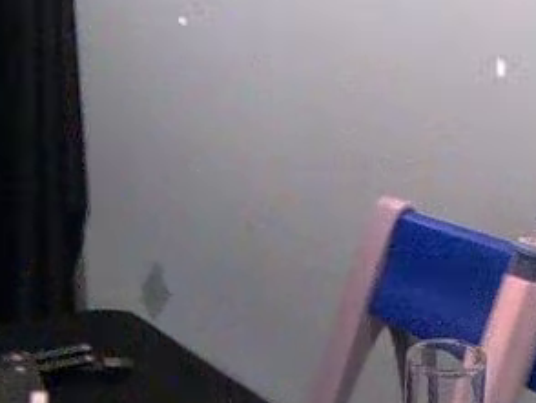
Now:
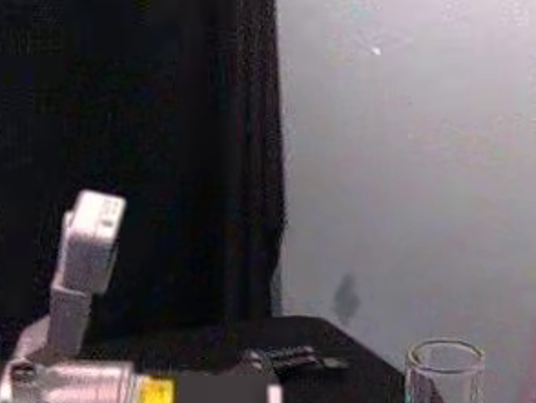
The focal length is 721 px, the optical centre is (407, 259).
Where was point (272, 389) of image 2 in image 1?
[36, 396]
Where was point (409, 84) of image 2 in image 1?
[216, 58]
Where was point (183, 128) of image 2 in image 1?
out of view
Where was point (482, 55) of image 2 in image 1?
[290, 28]
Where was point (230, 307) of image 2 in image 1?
[25, 303]
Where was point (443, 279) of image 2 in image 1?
[255, 269]
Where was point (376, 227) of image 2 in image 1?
[185, 213]
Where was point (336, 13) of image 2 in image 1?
out of view
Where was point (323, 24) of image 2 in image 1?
out of view
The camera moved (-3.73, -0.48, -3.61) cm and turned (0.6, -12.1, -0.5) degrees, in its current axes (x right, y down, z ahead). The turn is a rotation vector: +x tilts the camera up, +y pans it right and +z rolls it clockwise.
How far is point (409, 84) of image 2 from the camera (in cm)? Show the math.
Same point in image 1: (216, 58)
Lens distortion: small
Corrected for the turn = (216, 58) rotated by (-0.6, 12.1, 0.5) degrees = (374, 71)
Shift in x = 374 - 409 = -35 px
Pixels from centre = 374 - 407 = -33 px
Depth = (focal length × move right - pixels from centre × move ahead) / shift = (721 × (-3.73) - (-33) × (-3.61)) / (-35) = (-2689.33 - 119.13) / (-35) = -2808.46 / (-35) = 80.2 cm
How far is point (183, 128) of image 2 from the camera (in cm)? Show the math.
Same point in image 1: out of view, so can't triangulate
Depth by eye ≈ 107.4 cm
